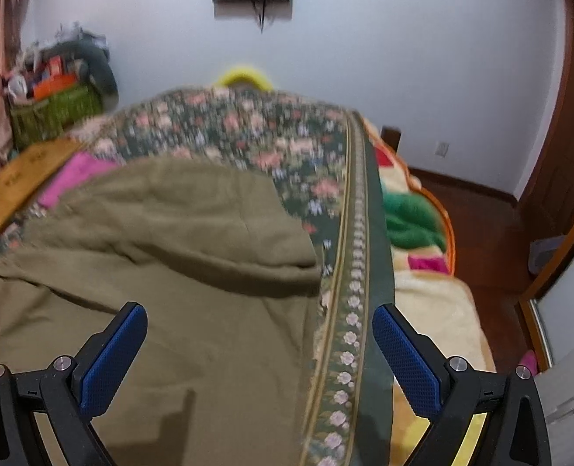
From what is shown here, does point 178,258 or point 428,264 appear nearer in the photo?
point 178,258

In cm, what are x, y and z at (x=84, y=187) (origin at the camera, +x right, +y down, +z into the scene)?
(-31.5, -7.2, 33.4)

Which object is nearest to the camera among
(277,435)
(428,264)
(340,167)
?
(277,435)

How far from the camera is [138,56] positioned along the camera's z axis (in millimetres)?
1191

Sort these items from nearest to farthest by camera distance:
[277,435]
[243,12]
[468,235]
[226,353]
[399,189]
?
[277,435]
[226,353]
[399,189]
[243,12]
[468,235]

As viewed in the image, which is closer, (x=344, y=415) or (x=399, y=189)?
(x=344, y=415)

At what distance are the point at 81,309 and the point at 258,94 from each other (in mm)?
728

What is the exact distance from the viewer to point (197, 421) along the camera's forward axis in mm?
136

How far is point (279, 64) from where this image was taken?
1258mm

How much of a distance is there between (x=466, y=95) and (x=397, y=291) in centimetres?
167.0

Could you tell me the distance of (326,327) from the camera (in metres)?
0.222

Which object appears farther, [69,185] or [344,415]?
[69,185]

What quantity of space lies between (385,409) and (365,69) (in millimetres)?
1530

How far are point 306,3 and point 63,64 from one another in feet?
4.641

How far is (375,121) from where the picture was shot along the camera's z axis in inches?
56.74

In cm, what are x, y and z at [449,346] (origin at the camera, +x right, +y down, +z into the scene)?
(14.8, 9.9, 19.4)

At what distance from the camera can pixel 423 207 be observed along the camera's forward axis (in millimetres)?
367

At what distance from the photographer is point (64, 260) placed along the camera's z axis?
188 millimetres

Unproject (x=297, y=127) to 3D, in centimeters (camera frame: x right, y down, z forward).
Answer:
(2.8, -24.0, 58.5)

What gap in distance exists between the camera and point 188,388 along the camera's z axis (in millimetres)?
155

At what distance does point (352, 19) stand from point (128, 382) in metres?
1.585

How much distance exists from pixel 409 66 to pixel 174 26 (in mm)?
1332

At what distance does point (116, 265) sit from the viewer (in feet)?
0.766
